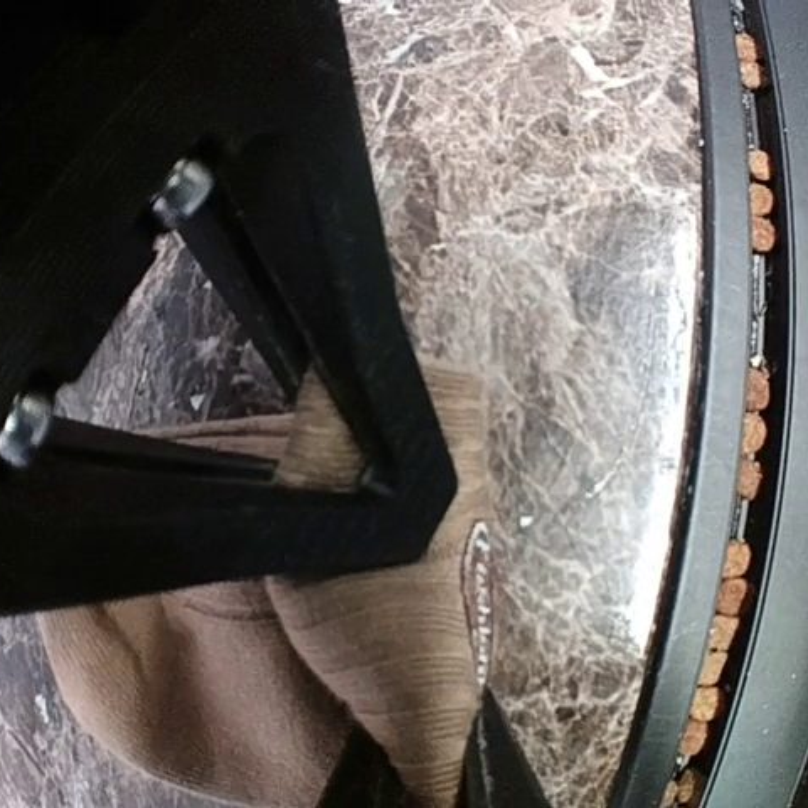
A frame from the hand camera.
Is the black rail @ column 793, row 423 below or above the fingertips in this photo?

above

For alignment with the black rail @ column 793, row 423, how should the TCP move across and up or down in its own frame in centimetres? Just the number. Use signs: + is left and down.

(-6.9, -4.3)

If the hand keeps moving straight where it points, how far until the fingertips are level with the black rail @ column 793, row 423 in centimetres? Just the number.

2.3

